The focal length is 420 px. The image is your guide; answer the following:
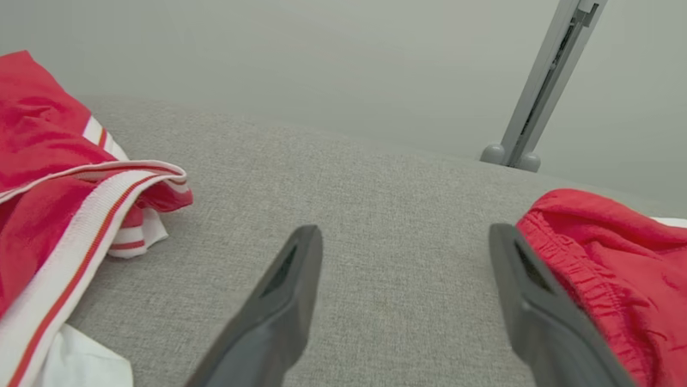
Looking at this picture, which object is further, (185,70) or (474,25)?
(185,70)

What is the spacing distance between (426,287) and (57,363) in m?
0.170

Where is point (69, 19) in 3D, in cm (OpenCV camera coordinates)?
(-40.8, -26.1, 68.7)

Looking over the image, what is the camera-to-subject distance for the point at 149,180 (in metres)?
0.217

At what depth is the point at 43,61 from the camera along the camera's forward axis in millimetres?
733

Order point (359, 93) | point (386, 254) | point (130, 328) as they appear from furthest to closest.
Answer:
point (359, 93)
point (386, 254)
point (130, 328)

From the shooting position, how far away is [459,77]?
0.669 m

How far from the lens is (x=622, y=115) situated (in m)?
0.666

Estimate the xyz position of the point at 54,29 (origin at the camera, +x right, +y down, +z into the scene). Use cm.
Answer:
(-43.6, -25.0, 70.0)

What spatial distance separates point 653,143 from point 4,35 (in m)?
1.089

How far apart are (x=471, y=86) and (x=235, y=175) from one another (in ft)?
1.595

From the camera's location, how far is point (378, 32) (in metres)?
0.644

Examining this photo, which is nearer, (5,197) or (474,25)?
(5,197)

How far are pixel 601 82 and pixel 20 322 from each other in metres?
0.751

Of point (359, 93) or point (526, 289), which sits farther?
point (359, 93)

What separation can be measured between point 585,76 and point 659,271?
515 millimetres

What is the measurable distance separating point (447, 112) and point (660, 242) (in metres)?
0.478

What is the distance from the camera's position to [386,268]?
25.6 centimetres

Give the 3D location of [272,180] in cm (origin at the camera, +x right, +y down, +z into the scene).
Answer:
(-5.0, -0.9, 31.8)

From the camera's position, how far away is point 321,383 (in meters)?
0.195

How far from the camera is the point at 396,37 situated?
64.5cm

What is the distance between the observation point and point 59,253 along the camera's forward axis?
207mm

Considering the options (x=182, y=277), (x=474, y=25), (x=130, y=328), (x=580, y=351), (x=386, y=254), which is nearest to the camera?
(x=580, y=351)
